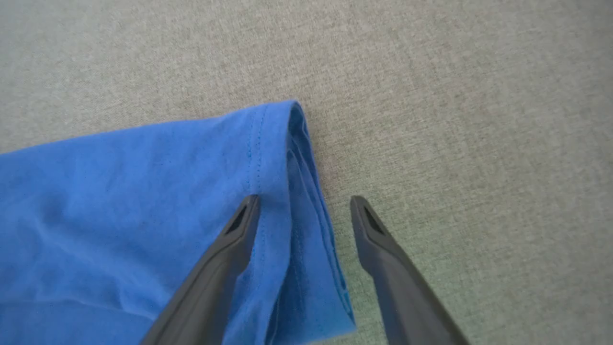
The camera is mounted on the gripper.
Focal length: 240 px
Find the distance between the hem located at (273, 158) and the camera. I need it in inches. approximately 4 inches
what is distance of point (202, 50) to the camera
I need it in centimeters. approximately 15 centimeters
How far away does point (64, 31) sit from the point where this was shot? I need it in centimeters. approximately 18 centimeters
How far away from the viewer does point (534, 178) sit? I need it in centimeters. approximately 11 centimeters
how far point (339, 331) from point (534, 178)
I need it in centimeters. approximately 12 centimeters
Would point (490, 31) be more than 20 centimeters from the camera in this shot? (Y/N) N
